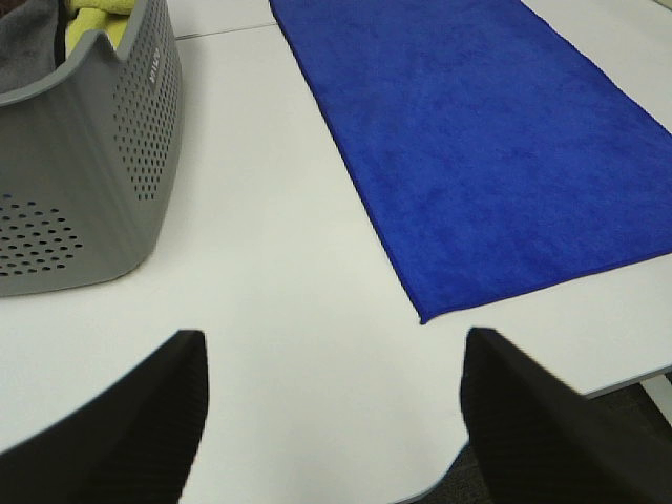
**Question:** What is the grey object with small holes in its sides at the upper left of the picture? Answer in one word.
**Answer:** Basket

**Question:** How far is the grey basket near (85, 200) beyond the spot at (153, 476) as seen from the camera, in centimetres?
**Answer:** 27.9 cm

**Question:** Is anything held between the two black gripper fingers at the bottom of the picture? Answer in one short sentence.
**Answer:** No, the gripper fingers are empty.

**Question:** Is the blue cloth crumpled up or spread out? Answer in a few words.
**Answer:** Spread out flat

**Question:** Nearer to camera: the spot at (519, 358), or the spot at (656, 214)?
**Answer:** the spot at (519, 358)

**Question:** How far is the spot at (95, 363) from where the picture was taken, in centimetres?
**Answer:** 39.9 cm

